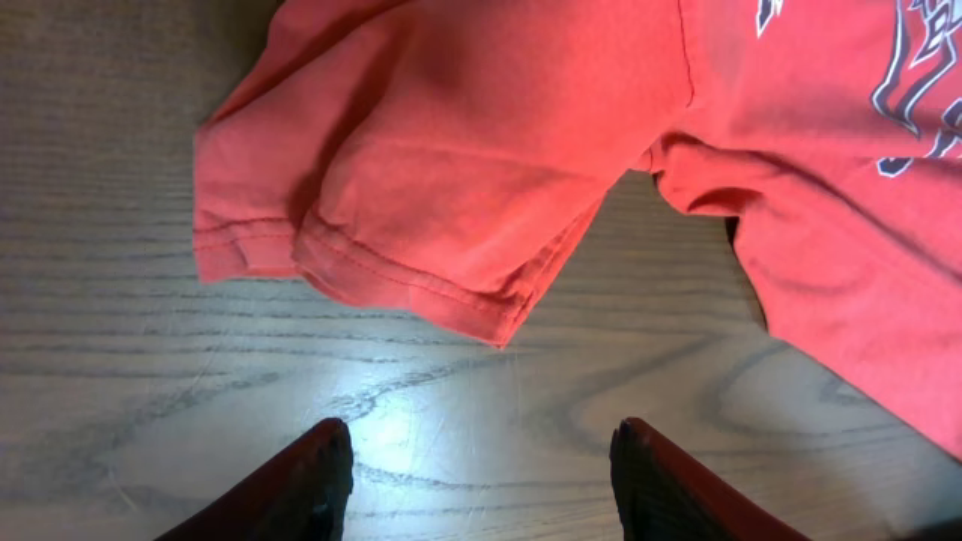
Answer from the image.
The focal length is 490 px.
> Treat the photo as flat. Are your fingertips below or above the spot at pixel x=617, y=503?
Above
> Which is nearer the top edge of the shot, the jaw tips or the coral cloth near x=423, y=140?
The coral cloth near x=423, y=140
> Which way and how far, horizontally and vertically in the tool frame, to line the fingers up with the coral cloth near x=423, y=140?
Left by 1.9 cm / up by 4.1 cm
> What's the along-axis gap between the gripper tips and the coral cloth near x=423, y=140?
9.1 cm
